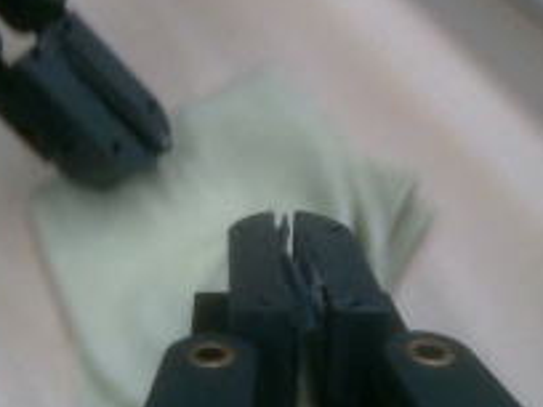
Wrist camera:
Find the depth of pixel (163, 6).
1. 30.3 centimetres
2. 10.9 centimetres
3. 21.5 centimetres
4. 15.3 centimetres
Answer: 3. 21.5 centimetres
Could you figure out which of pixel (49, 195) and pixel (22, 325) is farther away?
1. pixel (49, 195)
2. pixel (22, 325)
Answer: 1. pixel (49, 195)
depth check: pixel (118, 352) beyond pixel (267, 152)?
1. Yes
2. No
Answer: 2. No
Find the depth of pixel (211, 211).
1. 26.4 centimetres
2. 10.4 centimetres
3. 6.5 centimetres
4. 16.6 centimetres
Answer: 4. 16.6 centimetres
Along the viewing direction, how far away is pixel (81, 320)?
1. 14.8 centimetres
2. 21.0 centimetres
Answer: 1. 14.8 centimetres
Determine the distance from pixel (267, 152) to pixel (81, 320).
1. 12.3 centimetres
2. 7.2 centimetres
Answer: 2. 7.2 centimetres
